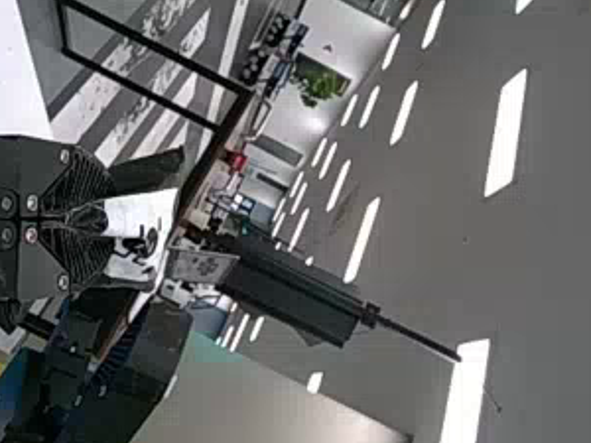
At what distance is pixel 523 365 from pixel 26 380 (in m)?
2.66

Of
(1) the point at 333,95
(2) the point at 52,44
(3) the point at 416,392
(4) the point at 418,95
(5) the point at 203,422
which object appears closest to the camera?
(2) the point at 52,44

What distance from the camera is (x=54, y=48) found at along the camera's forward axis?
1.93 meters

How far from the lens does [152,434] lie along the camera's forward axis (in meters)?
2.27

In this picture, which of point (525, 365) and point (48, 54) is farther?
point (525, 365)

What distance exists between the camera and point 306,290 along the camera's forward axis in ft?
6.81

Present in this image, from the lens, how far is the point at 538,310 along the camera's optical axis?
2.48 metres

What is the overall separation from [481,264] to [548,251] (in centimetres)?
57.3

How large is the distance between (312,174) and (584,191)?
6.15 m

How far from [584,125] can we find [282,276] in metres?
2.17

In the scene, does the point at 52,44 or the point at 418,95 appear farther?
the point at 418,95

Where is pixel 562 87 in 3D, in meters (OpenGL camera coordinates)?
(1.875, 0.951, -3.202)

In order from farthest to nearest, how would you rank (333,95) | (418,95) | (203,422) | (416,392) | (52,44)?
(333,95), (418,95), (416,392), (203,422), (52,44)

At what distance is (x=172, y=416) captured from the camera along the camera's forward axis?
2344mm

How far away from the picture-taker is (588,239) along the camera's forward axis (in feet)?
7.86

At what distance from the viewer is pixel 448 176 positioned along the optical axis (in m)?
4.26

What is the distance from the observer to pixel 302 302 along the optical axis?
206.9 cm

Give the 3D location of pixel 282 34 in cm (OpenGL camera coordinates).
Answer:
(-26.6, 365.5, -828.3)

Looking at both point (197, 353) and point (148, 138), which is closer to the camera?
point (197, 353)

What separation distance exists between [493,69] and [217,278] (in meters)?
3.97

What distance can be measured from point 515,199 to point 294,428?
6.999 feet

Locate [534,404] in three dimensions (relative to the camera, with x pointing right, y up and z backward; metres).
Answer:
(1.173, -0.908, -2.231)

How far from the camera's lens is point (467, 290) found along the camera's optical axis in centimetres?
315.6
